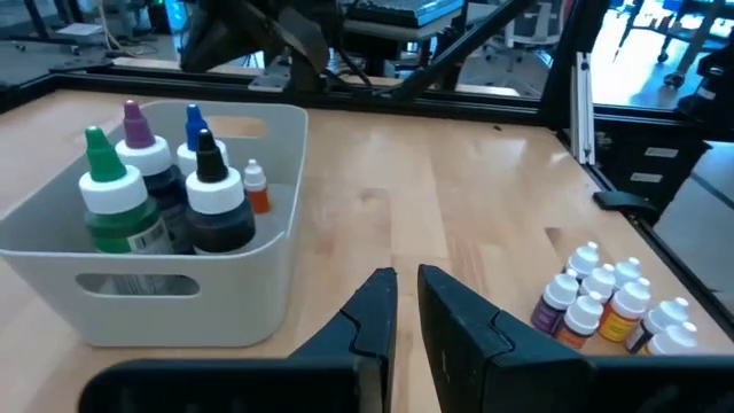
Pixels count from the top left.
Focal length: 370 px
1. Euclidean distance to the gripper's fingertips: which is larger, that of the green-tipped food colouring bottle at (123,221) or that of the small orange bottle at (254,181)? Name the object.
small orange bottle
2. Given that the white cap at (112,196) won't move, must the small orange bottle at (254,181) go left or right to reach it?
left
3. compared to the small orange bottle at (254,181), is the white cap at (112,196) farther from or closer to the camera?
closer
